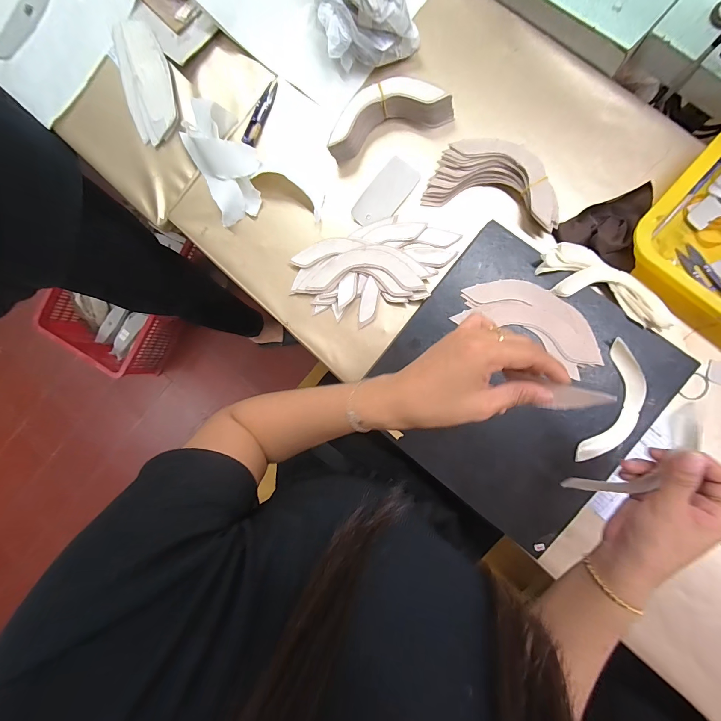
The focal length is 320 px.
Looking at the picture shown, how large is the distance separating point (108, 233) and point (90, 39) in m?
0.298

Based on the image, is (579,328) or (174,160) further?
(174,160)

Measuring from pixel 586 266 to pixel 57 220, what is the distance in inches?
36.70

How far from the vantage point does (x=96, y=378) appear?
127.9 centimetres

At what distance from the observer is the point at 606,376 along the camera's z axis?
0.394 m

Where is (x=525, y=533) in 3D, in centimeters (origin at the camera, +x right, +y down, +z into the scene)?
(20.6, 21.6, 40.4)

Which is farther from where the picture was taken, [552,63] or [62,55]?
[62,55]

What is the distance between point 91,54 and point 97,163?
0.177 metres

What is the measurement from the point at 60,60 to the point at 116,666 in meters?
0.855

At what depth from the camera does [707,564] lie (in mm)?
384

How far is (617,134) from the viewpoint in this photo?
41.7cm

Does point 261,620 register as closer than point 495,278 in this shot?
Yes

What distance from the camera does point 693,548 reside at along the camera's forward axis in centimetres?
26.7

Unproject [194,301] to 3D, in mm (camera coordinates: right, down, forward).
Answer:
(-448, -159, 872)

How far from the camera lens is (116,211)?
2.076ft

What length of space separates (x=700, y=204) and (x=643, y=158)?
0.088m

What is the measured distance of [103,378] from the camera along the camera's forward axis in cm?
128.0

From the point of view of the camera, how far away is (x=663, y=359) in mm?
379

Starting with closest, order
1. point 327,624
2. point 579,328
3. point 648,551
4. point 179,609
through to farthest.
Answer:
point 179,609 → point 327,624 → point 648,551 → point 579,328

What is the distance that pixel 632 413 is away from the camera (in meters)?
0.384

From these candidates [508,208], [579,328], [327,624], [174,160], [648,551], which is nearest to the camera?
[327,624]

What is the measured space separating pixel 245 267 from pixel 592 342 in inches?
18.90

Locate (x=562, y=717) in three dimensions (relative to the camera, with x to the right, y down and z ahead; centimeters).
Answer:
(11.8, 20.8, 18.8)
